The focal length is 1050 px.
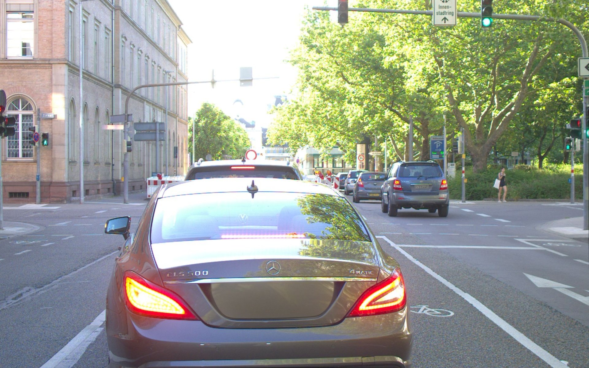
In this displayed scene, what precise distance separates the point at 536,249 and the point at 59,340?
13.1 meters

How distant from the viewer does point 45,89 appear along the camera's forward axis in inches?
1746

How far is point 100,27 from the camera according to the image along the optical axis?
50109mm

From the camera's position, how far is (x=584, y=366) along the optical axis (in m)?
8.28

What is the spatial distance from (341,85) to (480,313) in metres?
62.8

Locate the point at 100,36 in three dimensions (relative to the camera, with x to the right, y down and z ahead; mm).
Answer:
(-9166, -6781, 50089)

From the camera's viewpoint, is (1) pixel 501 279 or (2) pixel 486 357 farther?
(1) pixel 501 279

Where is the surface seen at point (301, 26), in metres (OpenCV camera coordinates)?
(0.57, -10.30, 70.94)

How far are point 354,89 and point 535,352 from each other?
64.0m

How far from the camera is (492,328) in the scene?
10162 millimetres

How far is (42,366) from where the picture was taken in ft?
27.2

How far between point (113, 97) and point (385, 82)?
19.1 m

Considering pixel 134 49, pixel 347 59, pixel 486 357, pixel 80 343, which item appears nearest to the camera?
pixel 486 357

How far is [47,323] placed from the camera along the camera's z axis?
1051cm

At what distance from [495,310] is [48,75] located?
3561 cm

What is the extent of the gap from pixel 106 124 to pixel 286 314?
1892 inches

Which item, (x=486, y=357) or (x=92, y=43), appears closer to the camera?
(x=486, y=357)

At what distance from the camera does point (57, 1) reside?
44.3 meters

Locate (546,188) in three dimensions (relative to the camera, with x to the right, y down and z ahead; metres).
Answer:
(11.70, 0.36, 48.49)

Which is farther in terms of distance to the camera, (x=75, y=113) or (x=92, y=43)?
(x=92, y=43)

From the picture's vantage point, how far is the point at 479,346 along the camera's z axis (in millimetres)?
9105

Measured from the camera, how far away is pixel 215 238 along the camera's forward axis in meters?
6.50

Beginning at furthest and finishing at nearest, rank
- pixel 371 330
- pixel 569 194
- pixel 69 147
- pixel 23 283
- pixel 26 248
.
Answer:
pixel 569 194, pixel 69 147, pixel 26 248, pixel 23 283, pixel 371 330
